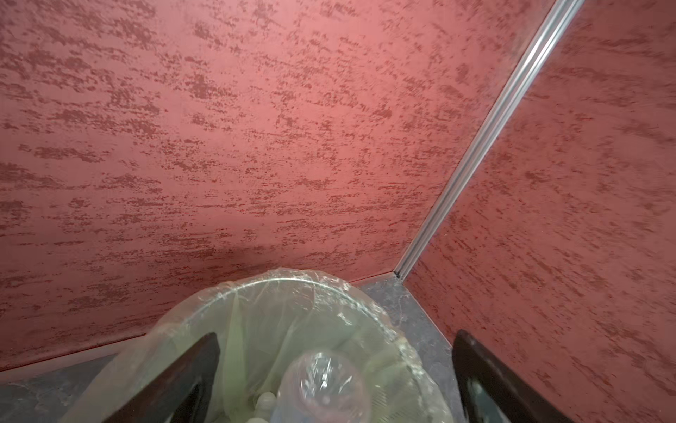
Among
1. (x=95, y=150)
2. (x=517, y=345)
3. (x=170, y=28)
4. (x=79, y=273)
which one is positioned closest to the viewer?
(x=170, y=28)

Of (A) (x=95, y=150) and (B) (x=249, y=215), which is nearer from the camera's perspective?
(A) (x=95, y=150)

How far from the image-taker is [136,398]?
0.208 feet

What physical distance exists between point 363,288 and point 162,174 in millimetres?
576

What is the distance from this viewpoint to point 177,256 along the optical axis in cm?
38.7

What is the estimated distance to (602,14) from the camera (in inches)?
17.78

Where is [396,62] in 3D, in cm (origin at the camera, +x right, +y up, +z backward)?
(9.6, 21.6, -37.4)

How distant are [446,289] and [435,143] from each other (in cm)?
42.9

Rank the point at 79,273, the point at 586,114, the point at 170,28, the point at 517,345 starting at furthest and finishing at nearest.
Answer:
the point at 517,345 → the point at 586,114 → the point at 79,273 → the point at 170,28

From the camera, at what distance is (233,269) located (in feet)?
1.521

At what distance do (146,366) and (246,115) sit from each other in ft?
0.864

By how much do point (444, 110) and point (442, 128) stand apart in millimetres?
41

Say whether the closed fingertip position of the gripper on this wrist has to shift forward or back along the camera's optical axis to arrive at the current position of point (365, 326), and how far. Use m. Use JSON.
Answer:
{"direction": "forward", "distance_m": 0.203}

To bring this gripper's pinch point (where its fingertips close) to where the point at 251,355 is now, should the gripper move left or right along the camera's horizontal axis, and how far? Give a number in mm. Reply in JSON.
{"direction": "left", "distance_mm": 115}

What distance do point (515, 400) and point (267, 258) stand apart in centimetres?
47.0

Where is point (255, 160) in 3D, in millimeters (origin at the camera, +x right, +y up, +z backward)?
(-119, 69, -354)

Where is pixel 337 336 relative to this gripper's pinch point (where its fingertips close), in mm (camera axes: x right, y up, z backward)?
(4, -106, -222)

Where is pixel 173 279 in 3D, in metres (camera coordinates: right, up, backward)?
(-0.282, -0.113, -0.411)

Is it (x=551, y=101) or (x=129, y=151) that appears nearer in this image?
(x=129, y=151)

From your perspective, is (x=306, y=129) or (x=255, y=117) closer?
(x=255, y=117)

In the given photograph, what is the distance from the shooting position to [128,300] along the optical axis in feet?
1.288

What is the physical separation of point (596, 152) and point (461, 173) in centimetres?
25.5

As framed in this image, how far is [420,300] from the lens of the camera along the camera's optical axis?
2.652 feet

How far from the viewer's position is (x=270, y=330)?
313 mm

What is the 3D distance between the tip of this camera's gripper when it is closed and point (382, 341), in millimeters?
217

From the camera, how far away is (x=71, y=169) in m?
0.259

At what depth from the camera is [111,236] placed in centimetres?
32.1
